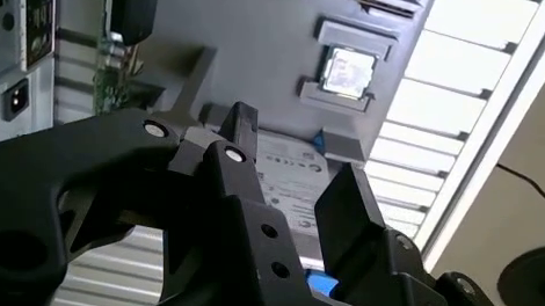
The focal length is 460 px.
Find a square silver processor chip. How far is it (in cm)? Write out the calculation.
Pixel: (348, 70)
Opposite edges: (324, 66), (371, 79)
Size in the image = sqrt((371 - 324)^2 + (79 - 66)^2) = 49 px
True size: about 3.7 cm
Depth = focal length * true size / size in the image = 460 * 3.7 / 49 = 34.7 cm
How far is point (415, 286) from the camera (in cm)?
9.8
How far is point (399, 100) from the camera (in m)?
0.371
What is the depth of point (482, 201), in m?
1.349
